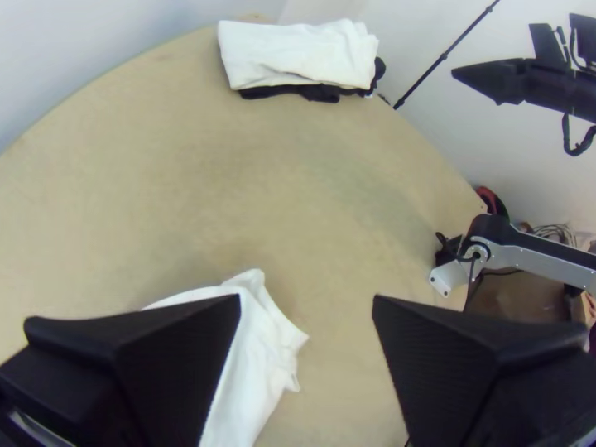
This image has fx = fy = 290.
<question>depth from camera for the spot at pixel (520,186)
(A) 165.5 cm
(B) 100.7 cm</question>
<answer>A</answer>
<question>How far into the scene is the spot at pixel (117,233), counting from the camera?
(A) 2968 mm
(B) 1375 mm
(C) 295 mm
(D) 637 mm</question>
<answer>C</answer>
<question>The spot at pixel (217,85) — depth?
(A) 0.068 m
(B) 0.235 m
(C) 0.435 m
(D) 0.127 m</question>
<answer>C</answer>
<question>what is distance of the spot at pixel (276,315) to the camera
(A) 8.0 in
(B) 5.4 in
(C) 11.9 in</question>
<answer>C</answer>
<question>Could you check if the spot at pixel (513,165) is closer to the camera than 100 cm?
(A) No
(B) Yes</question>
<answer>A</answer>
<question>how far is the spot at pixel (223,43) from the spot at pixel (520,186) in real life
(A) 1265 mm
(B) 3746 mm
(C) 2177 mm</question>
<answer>C</answer>
